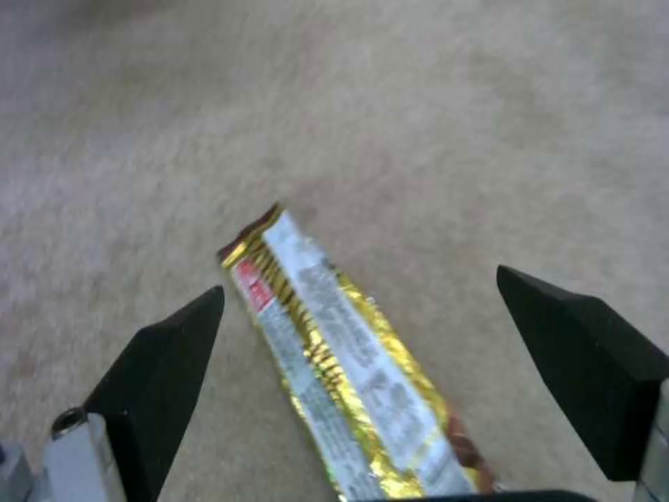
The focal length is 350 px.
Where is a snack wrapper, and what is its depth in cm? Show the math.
Location: (341, 355)
Endpoints: (288, 393), (397, 337)
Apparent span = sqrt((397 - 288)^2 + (393 - 337)^2) = 123 px
Actual span: about 7.2 cm
Depth = focal length * actual span / apparent span = 350 * 7.2 / 123 = 20.5 cm
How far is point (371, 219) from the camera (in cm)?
25.8
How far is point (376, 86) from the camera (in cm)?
32.6
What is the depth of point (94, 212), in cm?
25.1
